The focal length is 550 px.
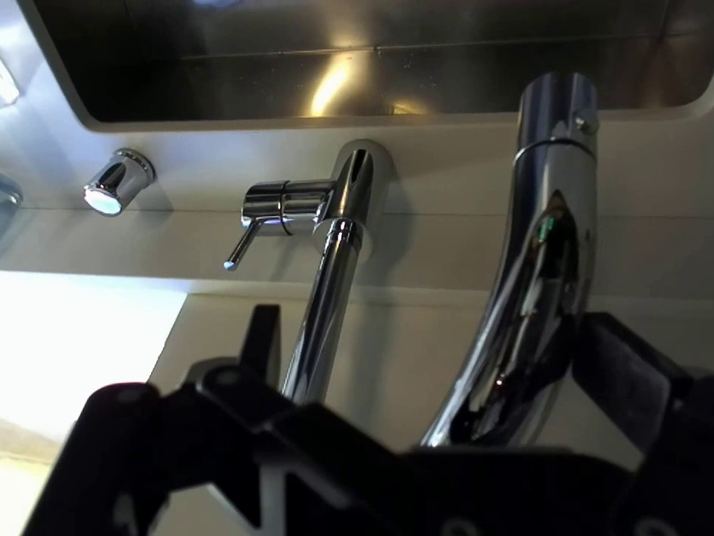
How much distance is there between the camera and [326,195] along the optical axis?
0.463 m

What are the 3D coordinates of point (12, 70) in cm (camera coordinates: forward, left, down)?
(49.4, 32.4, -18.6)

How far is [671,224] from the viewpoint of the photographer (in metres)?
0.514

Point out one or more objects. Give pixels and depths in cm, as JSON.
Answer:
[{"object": "faucet handle", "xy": [242, 244], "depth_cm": 44.8}]

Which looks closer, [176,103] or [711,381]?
[711,381]

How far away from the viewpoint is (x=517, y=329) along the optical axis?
0.539ft

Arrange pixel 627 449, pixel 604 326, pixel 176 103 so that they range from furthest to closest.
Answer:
pixel 176 103, pixel 627 449, pixel 604 326

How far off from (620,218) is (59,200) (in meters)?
0.594

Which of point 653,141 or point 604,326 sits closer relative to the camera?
point 604,326

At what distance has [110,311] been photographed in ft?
1.906

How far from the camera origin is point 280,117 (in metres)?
0.562

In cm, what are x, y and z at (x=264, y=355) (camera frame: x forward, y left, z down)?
(12.7, 2.2, 2.0)

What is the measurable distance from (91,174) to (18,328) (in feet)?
0.748

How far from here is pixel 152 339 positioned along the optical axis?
609 millimetres

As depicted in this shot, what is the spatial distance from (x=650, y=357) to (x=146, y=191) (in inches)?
21.44

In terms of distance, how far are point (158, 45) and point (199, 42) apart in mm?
55

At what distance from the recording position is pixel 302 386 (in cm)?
34.6

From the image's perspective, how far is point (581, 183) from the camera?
0.609 ft
